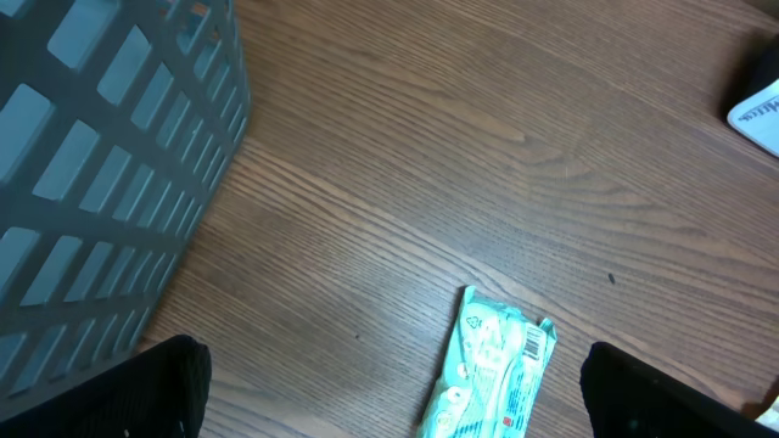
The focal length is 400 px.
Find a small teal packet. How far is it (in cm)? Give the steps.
Location: (499, 353)
Opposite edges: (444, 361), (537, 392)
Apparent size = sqrt((537 - 444)^2 + (392 - 361)^2) = 98 px
Real size: about 7.2 cm
Depth = focal length * real size / apparent size = 400 * 7.2 / 98 = 29.4 cm
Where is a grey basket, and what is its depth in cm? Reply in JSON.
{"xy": [125, 99], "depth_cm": 14.2}
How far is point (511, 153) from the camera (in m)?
0.349
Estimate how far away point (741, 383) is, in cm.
33.4
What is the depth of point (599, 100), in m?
0.369
